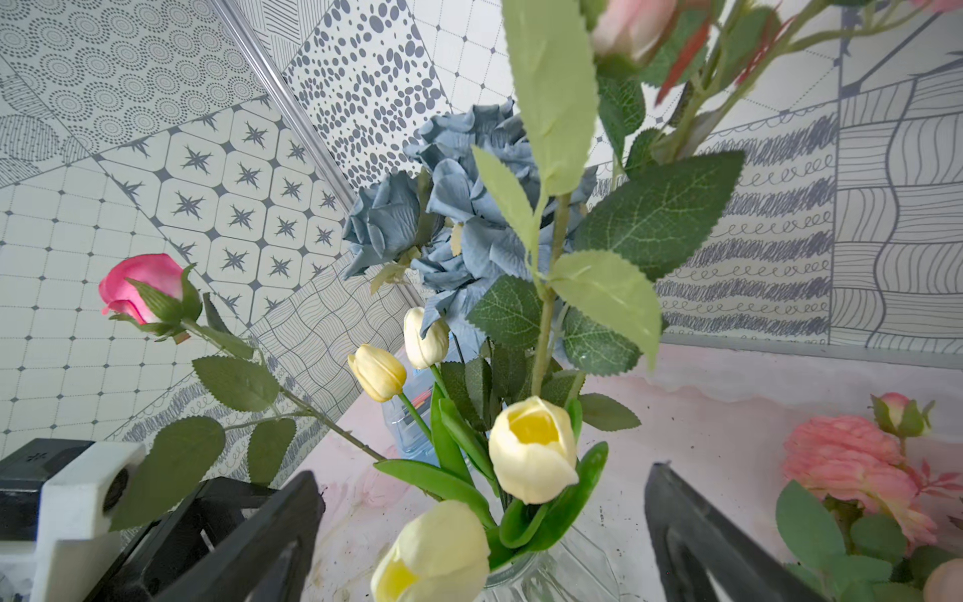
> A robot ignoring depth compares the image sizes of the bloom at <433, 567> and the deeper pink rose at <155, 270>. Would it overestimate or underestimate the true size of the bloom relative to the deeper pink rose at <155, 270>?
(A) underestimate
(B) overestimate
B
> For a time-of-flight sensor at the lens, would the bloom or the deeper pink rose at <155, 270> return its echo later? Pick the deeper pink rose at <155, 270> or the bloom.
(A) the bloom
(B) the deeper pink rose
B
> Scanning the image right to left, which of the bloom or the deeper pink rose at <155, 270> would the arm reach last?
(A) the deeper pink rose
(B) the bloom
A
> Of the bloom or the deeper pink rose at <155, 270>, which one would someone be wrong to call the one on the left in this photo?
(A) the deeper pink rose
(B) the bloom
B
> Using screen coordinates where y increases downward, is the dy needed to move a cursor from the vase to the deeper pink rose at <155, 270> negative or positive?
(A) positive
(B) negative
B
